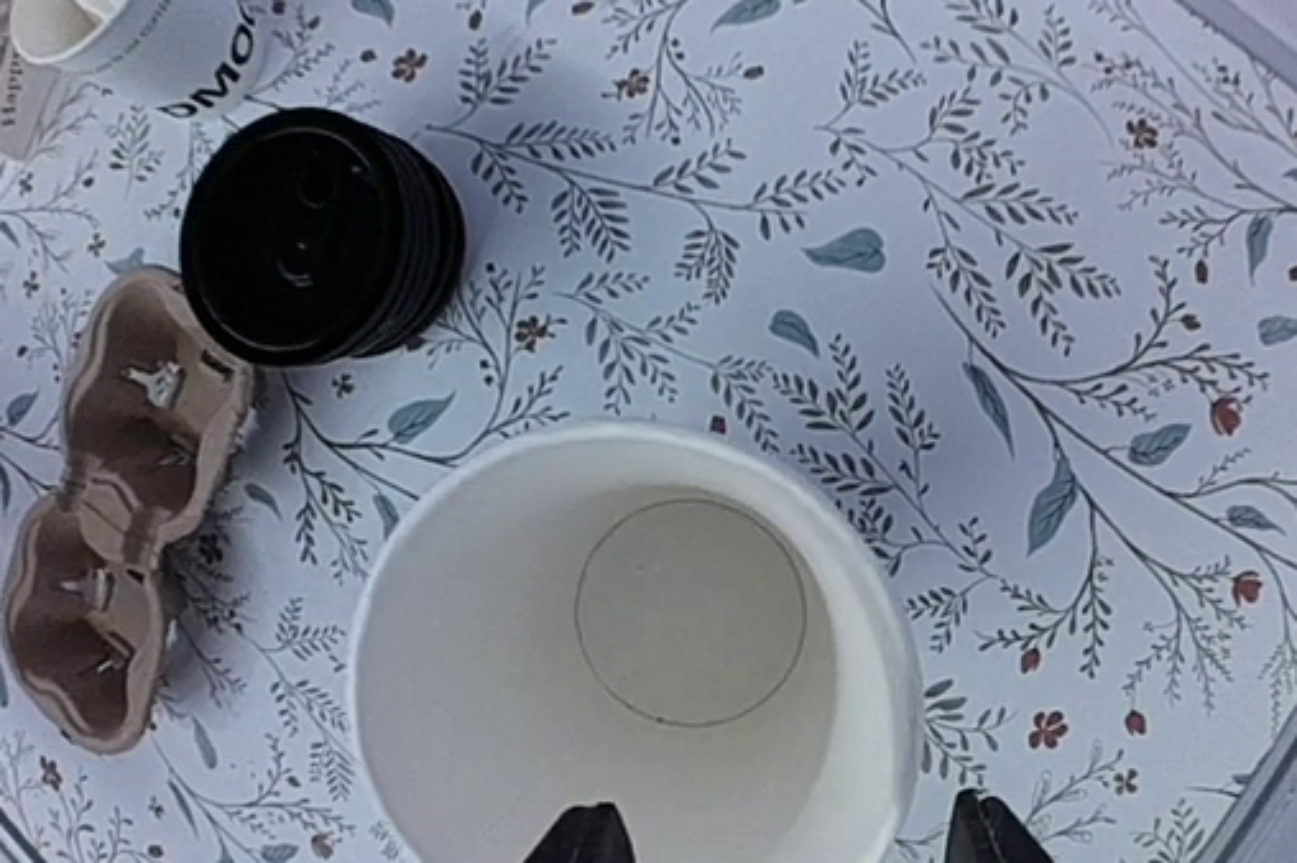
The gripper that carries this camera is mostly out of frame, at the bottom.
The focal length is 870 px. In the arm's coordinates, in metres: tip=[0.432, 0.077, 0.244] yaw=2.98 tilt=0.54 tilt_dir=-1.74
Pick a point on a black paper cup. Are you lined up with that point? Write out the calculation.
Black paper cup: pixel (320, 225)
Where the gripper would land: (778, 649)
Gap right in the image ≈ -0.158 m
Gap up in the image ≈ 0.136 m
Image right, in the arm's axes = (cos(yaw), sin(yaw)) = (cos(2.98), sin(2.98)) = (-0.987, 0.161)
Image up, in the arm's axes = (-sin(yaw), cos(yaw)) = (-0.161, -0.987)
Move = gap right · image right + gap up · image up = -0.158 · (-0.987, 0.161) + 0.136 · (-0.161, -0.987) = (0.134, -0.160) m
Target = tip + move = (0.432, 0.077) + (0.134, -0.160) = (0.566, -0.083) m
Length of the move = √(0.134² + (-0.160)²) = 0.209 m
Lined up (within 0.02 m)? 0.209 ≥ 0.02, so no
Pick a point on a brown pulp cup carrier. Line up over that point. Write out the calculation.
Brown pulp cup carrier: pixel (157, 402)
Where the gripper would land: (778, 649)
Gap right in the image ≈ -0.286 m
Gap up in the image ≈ 0.083 m
Image right, in the arm's axes = (cos(yaw), sin(yaw)) = (cos(2.98), sin(2.98)) = (-0.987, 0.161)
Image up, in the arm's axes = (-sin(yaw), cos(yaw)) = (-0.161, -0.987)
Move = gap right · image right + gap up · image up = -0.286 · (-0.987, 0.161) + 0.083 · (-0.161, -0.987) = (0.269, -0.128) m
Target = tip + move = (0.432, 0.077) + (0.269, -0.128) = (0.701, -0.051) m
Length of the move = √(0.269² + (-0.128)²) = 0.298 m
Already lined up (within 0.02 m)? 0.298 ≥ 0.02, so no
